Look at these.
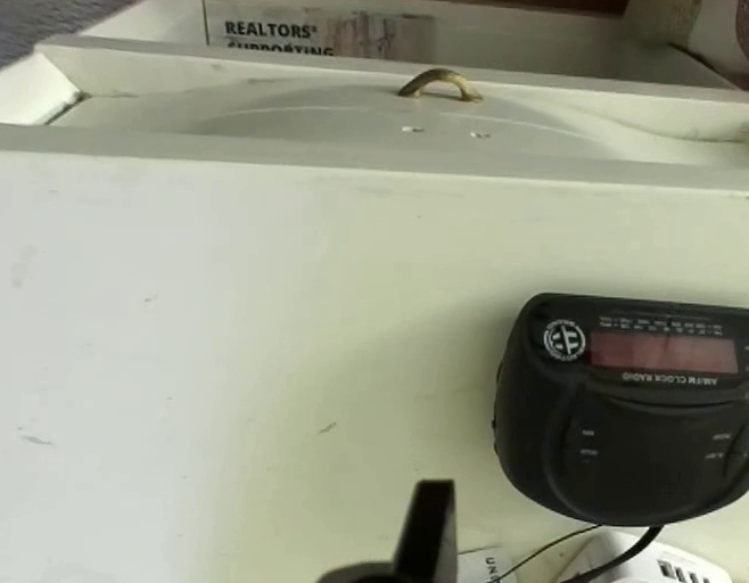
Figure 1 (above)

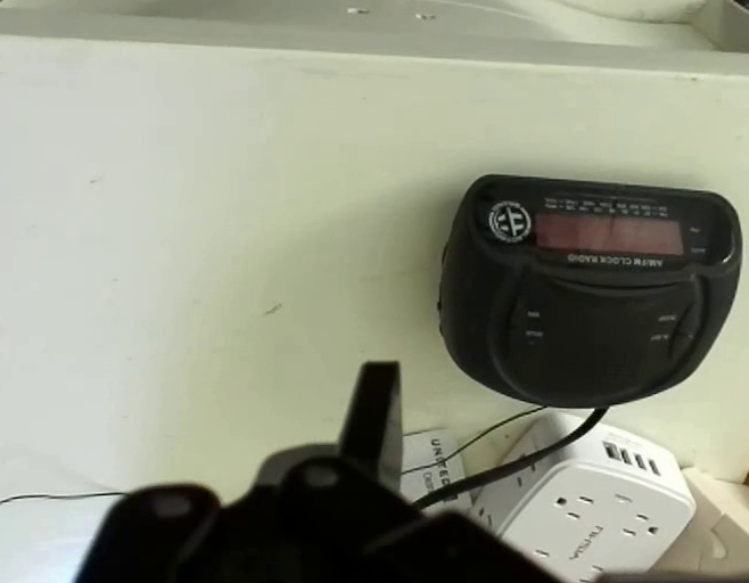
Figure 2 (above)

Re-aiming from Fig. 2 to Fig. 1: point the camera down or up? up
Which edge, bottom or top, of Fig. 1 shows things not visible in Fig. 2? top
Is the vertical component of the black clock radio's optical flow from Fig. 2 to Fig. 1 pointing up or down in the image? down
